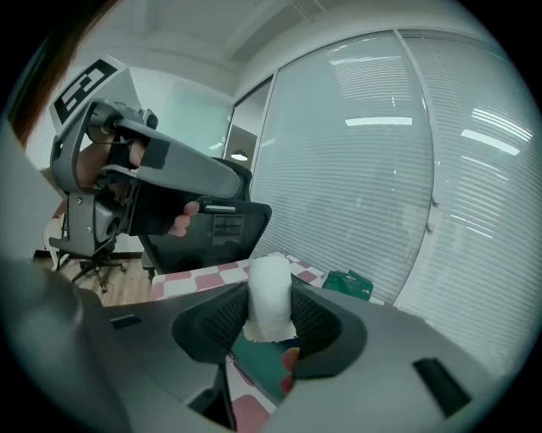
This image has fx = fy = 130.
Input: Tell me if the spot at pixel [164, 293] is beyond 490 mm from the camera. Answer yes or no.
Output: no
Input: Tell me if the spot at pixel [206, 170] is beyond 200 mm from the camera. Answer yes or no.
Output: no
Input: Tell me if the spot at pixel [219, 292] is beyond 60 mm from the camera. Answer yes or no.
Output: yes
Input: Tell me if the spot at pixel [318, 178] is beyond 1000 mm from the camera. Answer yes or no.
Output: no
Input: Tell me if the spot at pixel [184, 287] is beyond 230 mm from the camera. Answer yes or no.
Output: yes
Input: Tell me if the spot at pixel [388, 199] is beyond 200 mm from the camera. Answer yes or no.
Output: yes
